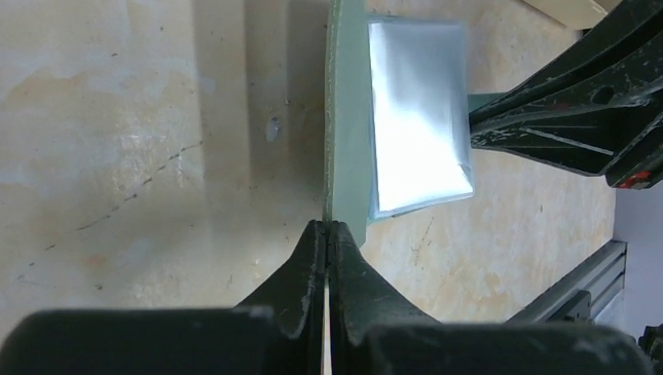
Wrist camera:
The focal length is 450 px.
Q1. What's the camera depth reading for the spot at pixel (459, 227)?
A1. approximately 299 mm

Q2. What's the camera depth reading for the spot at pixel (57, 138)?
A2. approximately 124 mm

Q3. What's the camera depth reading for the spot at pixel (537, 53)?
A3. approximately 369 mm

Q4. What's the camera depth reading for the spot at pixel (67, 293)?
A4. approximately 130 mm

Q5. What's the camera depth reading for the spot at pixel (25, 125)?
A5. approximately 118 mm

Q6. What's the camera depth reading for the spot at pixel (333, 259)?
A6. approximately 108 mm

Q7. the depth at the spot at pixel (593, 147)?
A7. approximately 222 mm

